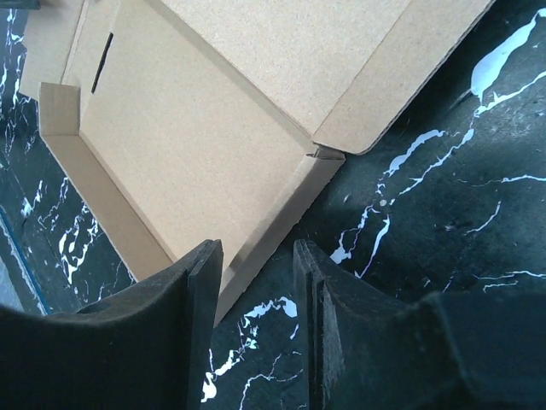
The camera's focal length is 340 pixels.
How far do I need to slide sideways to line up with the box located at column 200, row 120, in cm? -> left by 3.4
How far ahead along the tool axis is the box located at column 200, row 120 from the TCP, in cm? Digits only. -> 8.6
